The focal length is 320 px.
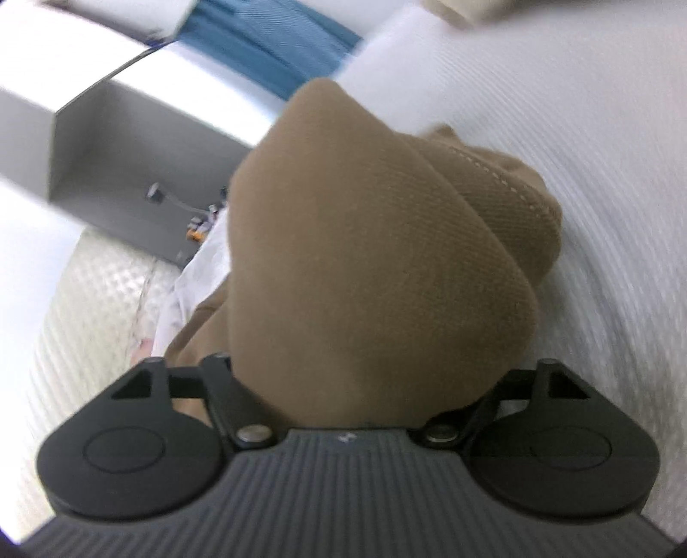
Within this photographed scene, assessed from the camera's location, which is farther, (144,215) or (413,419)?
(144,215)

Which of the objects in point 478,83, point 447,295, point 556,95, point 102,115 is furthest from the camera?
point 102,115

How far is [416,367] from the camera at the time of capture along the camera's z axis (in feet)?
0.212

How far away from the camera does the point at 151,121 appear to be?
1114mm

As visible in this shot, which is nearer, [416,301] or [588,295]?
[416,301]

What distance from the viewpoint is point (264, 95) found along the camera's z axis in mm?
1734

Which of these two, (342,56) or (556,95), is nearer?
(556,95)

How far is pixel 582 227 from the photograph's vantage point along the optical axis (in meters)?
0.122

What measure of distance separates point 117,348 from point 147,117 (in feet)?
3.236

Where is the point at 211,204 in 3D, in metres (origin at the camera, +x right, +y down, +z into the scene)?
(-0.688, -0.353, 1.481)

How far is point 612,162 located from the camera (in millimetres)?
113

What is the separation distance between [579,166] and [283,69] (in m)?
2.133

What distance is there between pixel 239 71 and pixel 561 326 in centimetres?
224.7

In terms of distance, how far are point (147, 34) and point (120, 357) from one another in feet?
6.427

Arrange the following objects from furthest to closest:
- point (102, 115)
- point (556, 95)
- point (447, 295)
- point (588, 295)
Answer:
point (102, 115), point (556, 95), point (588, 295), point (447, 295)

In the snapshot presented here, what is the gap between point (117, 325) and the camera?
35.52 inches

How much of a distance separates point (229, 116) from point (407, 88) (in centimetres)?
131.7

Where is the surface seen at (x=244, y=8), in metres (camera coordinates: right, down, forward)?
(-0.429, -1.090, 0.925)

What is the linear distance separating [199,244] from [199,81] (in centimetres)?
87.8

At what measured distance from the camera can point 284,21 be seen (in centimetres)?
106.7

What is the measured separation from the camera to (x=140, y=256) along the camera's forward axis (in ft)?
3.652

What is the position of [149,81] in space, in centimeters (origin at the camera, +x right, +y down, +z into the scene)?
(-90.2, -87.0, 104.4)

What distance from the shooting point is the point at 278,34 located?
3.401ft
